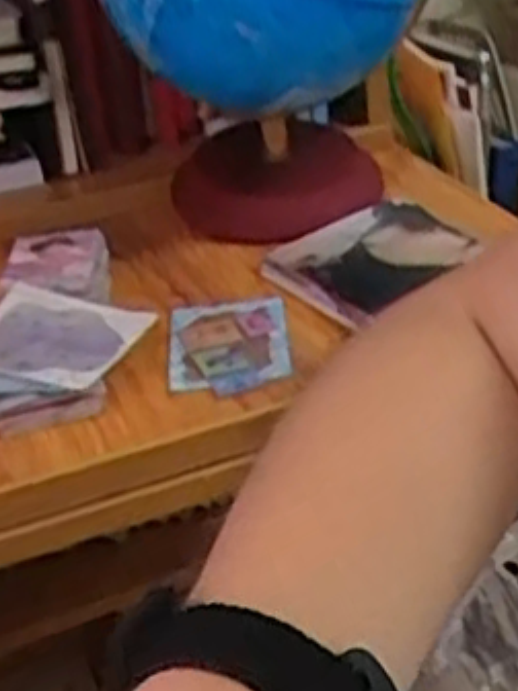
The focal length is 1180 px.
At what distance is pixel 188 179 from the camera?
0.913 m

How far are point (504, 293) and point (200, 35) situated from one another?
44.6cm

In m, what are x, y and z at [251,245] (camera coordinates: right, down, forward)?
(-0.005, -0.069, 0.832)

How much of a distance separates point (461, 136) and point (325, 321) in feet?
1.347

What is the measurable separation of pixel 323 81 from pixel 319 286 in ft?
0.457

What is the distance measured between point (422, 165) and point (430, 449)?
2.326 ft

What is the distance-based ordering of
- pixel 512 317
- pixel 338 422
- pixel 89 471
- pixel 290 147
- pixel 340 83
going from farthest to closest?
pixel 290 147 > pixel 340 83 > pixel 89 471 > pixel 512 317 > pixel 338 422

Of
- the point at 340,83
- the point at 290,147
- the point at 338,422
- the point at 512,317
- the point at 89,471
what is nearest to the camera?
the point at 338,422

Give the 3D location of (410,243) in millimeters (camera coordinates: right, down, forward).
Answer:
(97, -65, 760)

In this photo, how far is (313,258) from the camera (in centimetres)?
78.1

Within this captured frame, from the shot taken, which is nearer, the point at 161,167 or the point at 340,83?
the point at 340,83

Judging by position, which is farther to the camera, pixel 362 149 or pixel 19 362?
pixel 362 149

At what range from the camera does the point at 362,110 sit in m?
0.975

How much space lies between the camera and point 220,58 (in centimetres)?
74.6

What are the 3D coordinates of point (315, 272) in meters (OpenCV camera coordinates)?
(0.037, -0.047, 0.767)

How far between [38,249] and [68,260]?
0.102ft

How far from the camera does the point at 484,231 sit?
104.0cm

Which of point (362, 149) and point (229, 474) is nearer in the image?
point (229, 474)

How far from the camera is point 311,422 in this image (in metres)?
0.293

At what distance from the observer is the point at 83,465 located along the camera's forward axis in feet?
2.006

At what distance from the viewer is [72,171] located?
97.9 centimetres

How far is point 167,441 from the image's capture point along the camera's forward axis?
0.626 metres

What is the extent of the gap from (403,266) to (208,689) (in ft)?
1.827
